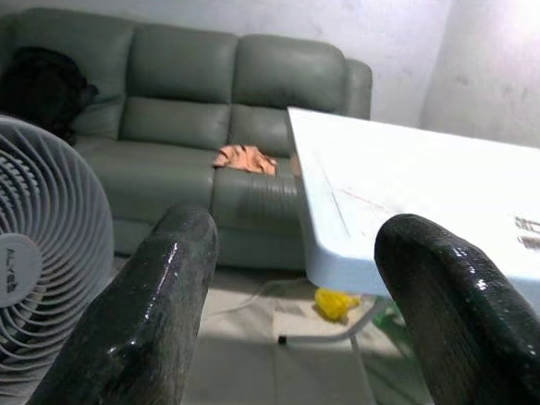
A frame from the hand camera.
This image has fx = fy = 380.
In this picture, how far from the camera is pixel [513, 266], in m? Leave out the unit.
0.374
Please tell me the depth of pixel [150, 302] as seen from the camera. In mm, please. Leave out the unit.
61
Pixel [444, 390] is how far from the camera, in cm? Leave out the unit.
7.1
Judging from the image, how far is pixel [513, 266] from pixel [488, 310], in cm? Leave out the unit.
37.8
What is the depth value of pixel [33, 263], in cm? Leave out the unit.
33.0
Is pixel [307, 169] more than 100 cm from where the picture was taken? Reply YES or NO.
NO
